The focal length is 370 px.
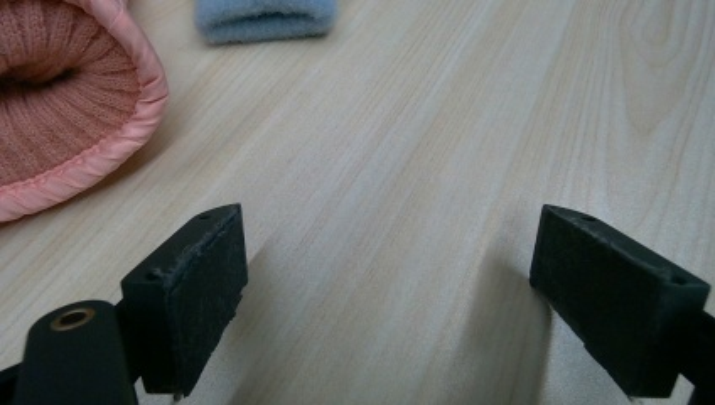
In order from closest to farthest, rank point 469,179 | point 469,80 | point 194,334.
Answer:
point 194,334, point 469,179, point 469,80

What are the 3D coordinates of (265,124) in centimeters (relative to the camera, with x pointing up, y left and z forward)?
(2.8, 3.3, 13.0)

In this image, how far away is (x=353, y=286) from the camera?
0.342ft

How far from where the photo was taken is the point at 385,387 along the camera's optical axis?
3.64 inches

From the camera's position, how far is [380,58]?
0.146 m

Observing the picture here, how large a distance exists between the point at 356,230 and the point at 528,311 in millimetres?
54

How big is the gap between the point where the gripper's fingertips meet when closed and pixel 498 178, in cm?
4.1

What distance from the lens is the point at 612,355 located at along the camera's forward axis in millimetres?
67

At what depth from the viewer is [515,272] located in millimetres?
107

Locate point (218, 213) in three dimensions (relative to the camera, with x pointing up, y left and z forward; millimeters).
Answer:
(-2, 32, 84)

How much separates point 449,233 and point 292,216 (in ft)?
0.159

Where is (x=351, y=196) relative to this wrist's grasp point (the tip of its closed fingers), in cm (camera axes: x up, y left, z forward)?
(0.9, 1.2, 0.4)

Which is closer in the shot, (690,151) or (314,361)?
(314,361)

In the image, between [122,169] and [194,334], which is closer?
[194,334]

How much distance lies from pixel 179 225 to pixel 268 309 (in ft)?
0.129

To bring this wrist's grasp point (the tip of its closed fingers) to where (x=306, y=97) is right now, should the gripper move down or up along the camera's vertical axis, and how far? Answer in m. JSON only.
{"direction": "up", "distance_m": 0.047}

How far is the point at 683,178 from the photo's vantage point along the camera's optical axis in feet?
0.400

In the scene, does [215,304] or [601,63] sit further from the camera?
[601,63]

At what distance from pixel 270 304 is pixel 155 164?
0.206 feet

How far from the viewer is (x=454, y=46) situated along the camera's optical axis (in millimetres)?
150

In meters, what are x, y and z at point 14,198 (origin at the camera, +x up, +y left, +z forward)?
(0.001, 0.096, 0.102)

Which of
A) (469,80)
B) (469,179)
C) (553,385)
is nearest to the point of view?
(553,385)

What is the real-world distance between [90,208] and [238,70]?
7.1 cm

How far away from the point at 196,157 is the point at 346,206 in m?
0.054

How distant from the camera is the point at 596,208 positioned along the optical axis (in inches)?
4.58

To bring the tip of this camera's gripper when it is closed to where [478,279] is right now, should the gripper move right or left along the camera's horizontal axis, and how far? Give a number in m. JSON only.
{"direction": "right", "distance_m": 0.025}

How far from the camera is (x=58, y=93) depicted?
10.0 cm
